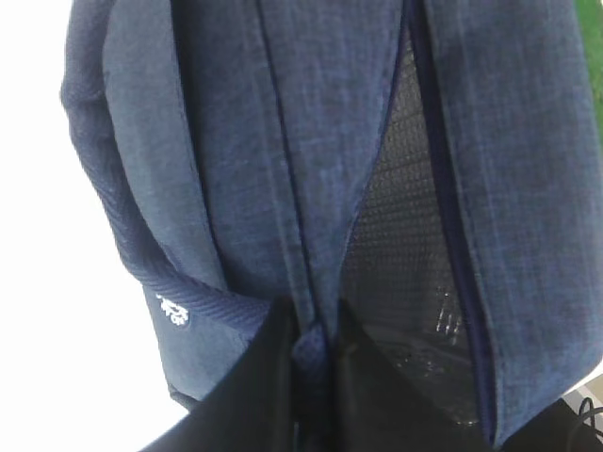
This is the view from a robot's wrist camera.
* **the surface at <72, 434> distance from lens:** 300 mm.
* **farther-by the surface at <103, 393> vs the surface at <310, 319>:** 210 mm.
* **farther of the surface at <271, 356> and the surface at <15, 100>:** The surface at <15, 100>.
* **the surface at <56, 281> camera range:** 297 mm.
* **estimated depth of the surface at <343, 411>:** 71 mm.
